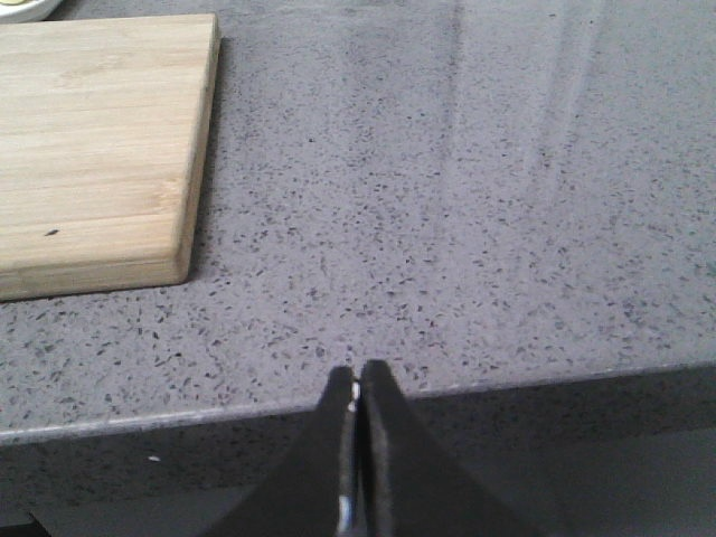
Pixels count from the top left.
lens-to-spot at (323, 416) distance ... 0.090 meters
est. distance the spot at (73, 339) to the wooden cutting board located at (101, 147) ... 0.091 meters
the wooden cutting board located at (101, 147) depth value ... 0.226 meters
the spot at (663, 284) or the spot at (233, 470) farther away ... the spot at (663, 284)
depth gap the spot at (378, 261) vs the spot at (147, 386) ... 0.040 meters
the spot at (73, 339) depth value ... 0.170 meters
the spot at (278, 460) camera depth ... 0.161 meters
